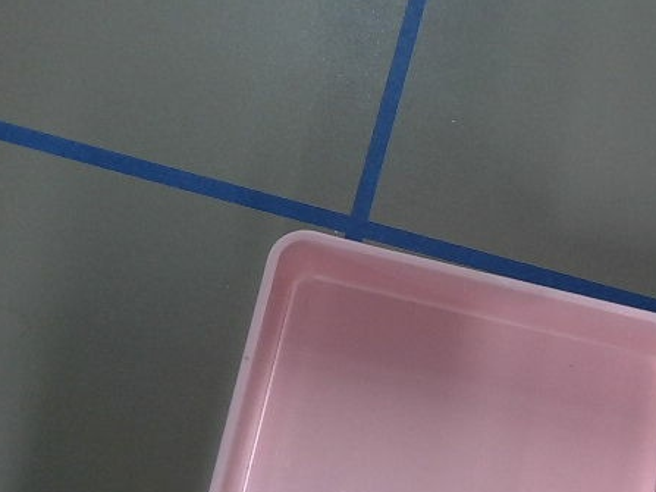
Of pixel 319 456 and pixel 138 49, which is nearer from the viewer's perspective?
pixel 319 456

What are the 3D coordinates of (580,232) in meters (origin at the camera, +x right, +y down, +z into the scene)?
(0.146, -0.008, 0.384)

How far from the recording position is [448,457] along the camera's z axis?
0.363m

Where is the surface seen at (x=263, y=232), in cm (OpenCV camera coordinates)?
(-3.5, -0.7, 37.6)

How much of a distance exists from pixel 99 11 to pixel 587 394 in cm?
34.7

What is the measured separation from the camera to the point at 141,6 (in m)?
0.387

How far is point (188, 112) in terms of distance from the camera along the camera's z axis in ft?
1.253

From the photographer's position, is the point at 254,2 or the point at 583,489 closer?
the point at 583,489

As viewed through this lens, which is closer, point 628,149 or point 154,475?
point 154,475

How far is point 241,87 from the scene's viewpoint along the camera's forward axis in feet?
1.262

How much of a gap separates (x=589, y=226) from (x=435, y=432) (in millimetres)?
147

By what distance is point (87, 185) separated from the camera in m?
0.376

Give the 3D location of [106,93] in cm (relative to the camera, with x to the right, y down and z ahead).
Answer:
(-12.2, -8.4, 38.1)

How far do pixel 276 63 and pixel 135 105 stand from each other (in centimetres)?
8.1

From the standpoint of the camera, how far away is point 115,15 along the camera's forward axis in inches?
15.20

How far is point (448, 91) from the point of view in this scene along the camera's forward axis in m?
0.389

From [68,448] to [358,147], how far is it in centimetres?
22.1

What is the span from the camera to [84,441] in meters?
0.362

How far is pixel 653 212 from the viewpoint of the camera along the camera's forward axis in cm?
38.7

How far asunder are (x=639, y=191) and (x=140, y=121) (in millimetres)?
289

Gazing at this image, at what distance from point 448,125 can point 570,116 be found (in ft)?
0.242
